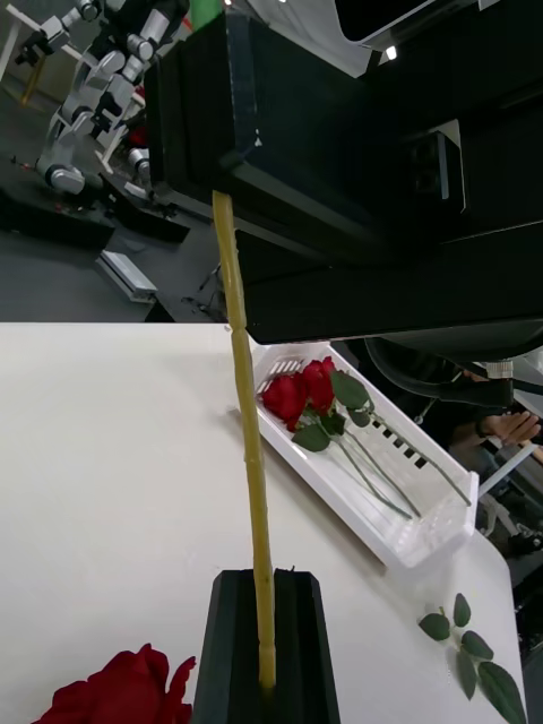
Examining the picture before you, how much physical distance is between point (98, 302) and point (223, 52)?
8.077 feet

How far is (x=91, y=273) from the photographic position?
254.6 centimetres

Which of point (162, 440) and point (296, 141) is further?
point (162, 440)

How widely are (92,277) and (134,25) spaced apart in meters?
1.279

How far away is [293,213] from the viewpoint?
0.078 meters

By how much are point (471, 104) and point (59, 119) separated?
9.550 feet

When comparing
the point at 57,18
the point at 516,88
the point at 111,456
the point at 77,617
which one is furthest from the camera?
the point at 57,18

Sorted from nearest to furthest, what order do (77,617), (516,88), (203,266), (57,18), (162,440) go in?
1. (516,88)
2. (77,617)
3. (162,440)
4. (57,18)
5. (203,266)

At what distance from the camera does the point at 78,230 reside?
256.4 centimetres

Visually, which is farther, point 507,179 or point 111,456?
point 111,456

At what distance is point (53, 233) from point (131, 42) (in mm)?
1053

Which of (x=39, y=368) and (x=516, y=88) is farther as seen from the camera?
(x=39, y=368)

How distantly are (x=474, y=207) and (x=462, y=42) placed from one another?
0.116 ft

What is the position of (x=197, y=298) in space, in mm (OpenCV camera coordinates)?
(-534, -479, 3311)

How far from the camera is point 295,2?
521.7cm

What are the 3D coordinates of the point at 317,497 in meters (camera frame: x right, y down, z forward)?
(0.066, 0.186, 0.609)

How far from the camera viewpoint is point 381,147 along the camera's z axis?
3.63 inches

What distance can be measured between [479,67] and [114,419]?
46.3cm

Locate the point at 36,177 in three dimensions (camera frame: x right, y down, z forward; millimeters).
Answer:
(-1383, -1105, 2617)

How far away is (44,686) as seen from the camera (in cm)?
26.0

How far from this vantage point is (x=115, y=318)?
2.322m

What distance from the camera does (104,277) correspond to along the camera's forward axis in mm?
2608

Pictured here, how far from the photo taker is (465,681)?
486mm
